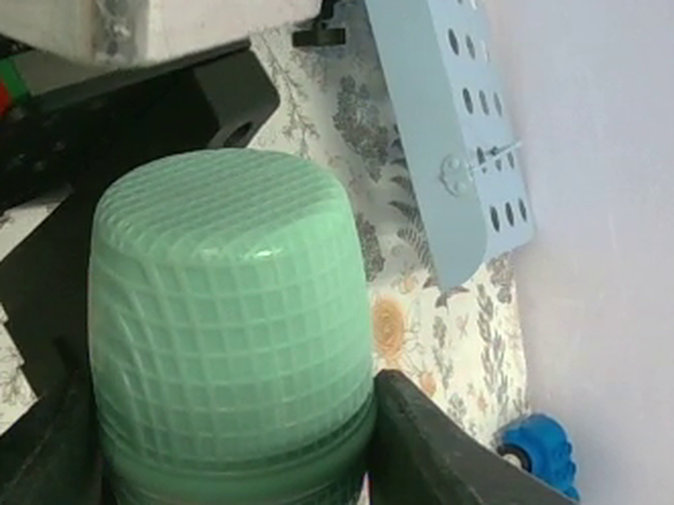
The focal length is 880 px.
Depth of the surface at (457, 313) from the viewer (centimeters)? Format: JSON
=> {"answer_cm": 67.5}
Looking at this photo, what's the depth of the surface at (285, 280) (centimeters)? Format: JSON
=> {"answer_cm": 10.9}
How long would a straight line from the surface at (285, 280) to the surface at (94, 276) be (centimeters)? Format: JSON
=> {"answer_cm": 2.7}
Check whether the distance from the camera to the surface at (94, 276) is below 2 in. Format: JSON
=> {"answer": false}
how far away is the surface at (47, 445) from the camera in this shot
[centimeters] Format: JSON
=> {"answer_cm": 10.1}
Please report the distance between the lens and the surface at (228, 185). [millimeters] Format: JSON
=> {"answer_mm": 121}
